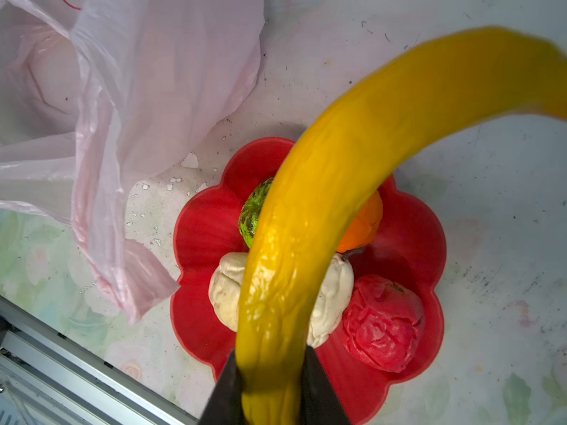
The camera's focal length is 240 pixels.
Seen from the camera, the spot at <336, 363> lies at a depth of 24 cm.
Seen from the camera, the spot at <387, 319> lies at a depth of 19 cm.
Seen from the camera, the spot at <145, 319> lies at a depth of 27 cm.
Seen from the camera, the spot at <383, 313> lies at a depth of 19 cm.
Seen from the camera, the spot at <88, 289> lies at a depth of 28 cm.
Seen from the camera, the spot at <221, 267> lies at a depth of 22 cm.
